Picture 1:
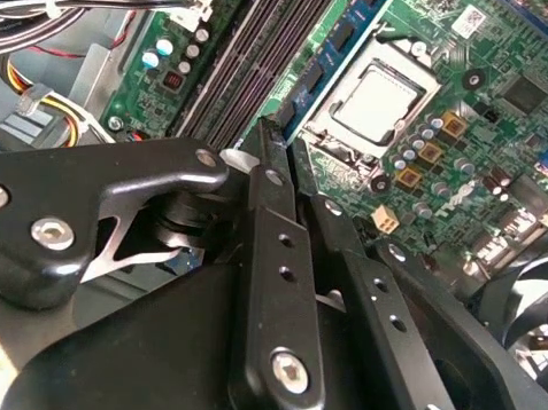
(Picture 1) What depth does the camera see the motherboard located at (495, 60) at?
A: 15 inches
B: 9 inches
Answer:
B
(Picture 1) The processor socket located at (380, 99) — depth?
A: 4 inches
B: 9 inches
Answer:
B
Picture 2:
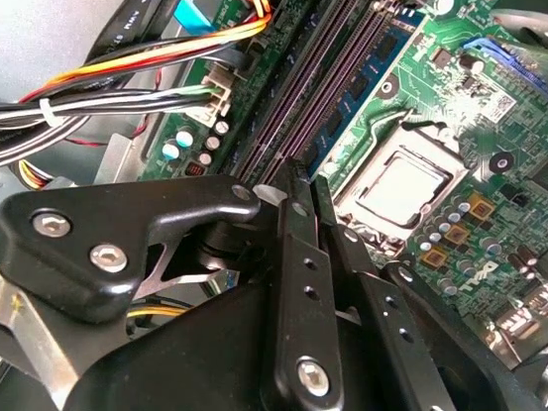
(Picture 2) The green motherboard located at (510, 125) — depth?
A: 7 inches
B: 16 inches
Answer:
A
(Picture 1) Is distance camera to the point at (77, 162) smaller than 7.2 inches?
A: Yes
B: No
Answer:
A
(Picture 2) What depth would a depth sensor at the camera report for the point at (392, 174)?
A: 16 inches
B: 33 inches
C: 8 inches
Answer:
C
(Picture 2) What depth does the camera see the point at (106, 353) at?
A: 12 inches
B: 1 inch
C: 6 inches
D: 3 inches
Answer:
D
